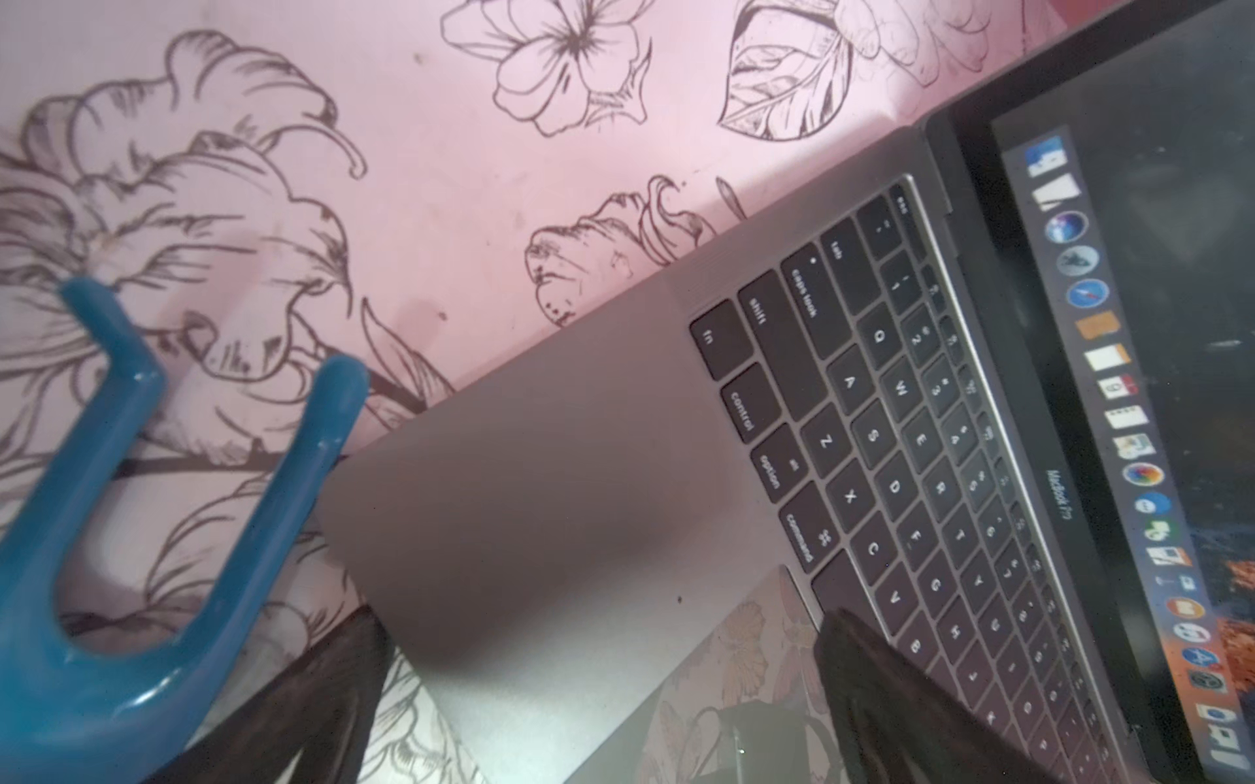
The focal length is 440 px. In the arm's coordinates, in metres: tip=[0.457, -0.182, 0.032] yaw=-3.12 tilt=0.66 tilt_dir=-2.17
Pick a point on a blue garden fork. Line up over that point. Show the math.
Blue garden fork: pixel (98, 717)
Where the gripper would land: (587, 610)
Gap right in the picture ≈ -0.087 m
Gap up in the picture ≈ -0.003 m
Picture right, in the arm's axes = (cos(yaw), sin(yaw)) = (cos(-3.12), sin(-3.12)) = (-1.000, -0.022)
Picture up, in the arm's axes = (-sin(yaw), cos(yaw)) = (0.022, -1.000)
Move = gap right * picture right + gap up * picture up = -0.087 * (-1.000, -0.022) + (-0.003) * (0.022, -1.000) = (0.087, 0.005) m
Target = tip + move = (0.457, -0.182) + (0.087, 0.005) = (0.544, -0.177) m
Length of the move = sqrt(0.087^2 + 0.005^2) = 0.087 m
Lined up to begin with (within 0.02 m)? 0.087 >= 0.02, so no
